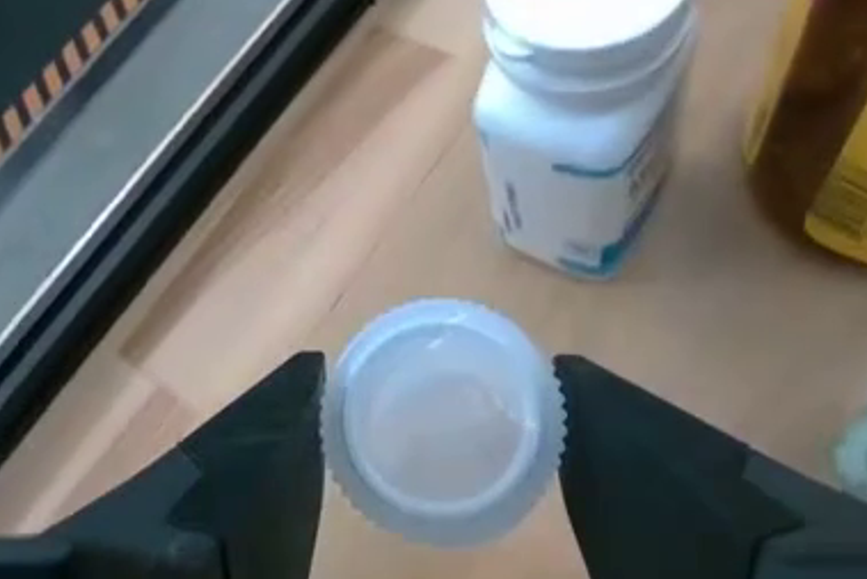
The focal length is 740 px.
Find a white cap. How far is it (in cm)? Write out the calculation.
Pixel: (444, 406)
Edges: (334, 367), (551, 476)
Size in the image = √((551 − 334)² + (476 − 367)²) = 243 px
Real size ≈ 3.2 cm
Distance from the camera = focal length × real size / size in the image = 740 × 3.2 / 243 = 9.7 cm
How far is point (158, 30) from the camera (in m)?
1.659
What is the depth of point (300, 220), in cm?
28.6
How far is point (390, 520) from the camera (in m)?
0.099
